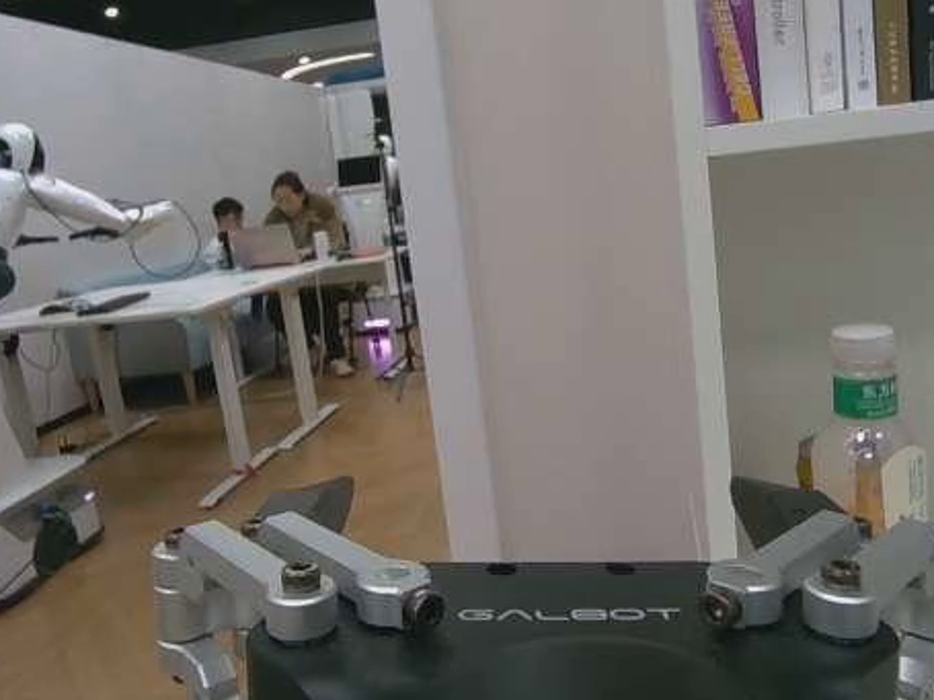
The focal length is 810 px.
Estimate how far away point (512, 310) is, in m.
0.790
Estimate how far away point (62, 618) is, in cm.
224.8
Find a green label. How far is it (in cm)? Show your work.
Position in the image: (857, 399)
Edge pixels: (834, 398), (898, 398)
Span in pixels = 898 − 834 = 64 px
Physical span ≈ 4.0 cm
Depth = focal length × physical span ÷ span in pixels = 810 × 4.0 ÷ 64 = 50.6 cm
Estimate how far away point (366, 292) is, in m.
4.957
